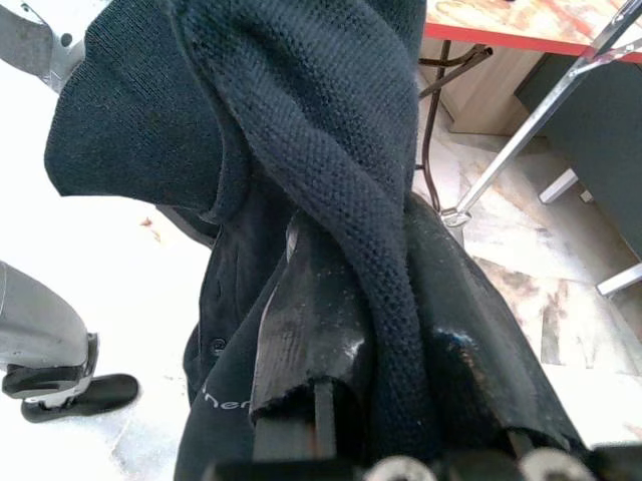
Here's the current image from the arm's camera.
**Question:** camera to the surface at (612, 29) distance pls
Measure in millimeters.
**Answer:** 628 mm

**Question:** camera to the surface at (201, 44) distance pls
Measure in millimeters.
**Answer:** 60 mm

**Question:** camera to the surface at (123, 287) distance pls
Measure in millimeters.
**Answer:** 907 mm

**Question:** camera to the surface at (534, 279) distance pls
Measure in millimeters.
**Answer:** 1269 mm

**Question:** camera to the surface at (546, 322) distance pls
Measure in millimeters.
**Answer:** 1189 mm

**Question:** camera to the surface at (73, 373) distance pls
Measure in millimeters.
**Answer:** 479 mm

